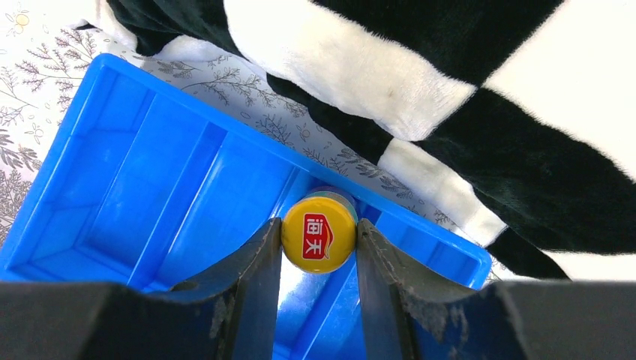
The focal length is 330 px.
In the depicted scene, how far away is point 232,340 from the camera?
0.06m

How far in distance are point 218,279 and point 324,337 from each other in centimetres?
29.4

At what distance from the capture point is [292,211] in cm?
13.6

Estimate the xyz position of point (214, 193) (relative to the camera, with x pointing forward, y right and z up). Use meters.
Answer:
(0.328, -0.108, -0.009)

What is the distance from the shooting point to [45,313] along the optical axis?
0.03m

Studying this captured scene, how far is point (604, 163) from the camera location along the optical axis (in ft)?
0.55

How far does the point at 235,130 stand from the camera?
0.25 meters

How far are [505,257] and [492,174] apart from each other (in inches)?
5.64

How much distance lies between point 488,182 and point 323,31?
0.545 ft

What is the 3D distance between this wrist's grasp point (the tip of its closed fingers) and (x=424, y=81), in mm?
100

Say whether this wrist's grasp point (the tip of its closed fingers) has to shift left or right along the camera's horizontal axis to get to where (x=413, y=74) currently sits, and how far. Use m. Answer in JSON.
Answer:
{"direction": "right", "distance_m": 0.052}

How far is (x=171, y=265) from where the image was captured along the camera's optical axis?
0.33m

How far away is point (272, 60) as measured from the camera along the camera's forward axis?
0.22 metres

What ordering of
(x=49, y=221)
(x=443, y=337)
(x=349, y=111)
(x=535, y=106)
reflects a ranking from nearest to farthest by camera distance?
(x=443, y=337) < (x=535, y=106) < (x=349, y=111) < (x=49, y=221)

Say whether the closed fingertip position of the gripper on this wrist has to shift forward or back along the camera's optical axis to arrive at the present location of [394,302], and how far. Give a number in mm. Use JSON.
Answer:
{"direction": "back", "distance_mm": 88}

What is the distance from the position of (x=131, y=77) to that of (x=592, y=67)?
0.29 m

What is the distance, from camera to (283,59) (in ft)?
0.69

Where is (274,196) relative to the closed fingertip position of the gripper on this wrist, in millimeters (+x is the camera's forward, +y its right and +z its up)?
(178, -46, 6)

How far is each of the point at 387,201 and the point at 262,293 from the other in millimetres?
173

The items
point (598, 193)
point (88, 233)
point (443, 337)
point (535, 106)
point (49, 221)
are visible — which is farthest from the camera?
point (88, 233)

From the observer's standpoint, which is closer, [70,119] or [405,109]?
[405,109]

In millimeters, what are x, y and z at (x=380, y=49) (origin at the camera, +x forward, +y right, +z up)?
(173, 32, 72)

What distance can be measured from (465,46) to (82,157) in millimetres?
295

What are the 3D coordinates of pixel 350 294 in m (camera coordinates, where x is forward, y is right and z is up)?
(0.334, 0.030, -0.114)

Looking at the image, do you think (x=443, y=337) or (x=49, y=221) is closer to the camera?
(x=443, y=337)

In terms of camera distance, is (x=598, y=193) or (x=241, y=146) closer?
(x=598, y=193)

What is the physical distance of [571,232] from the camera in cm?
22.2
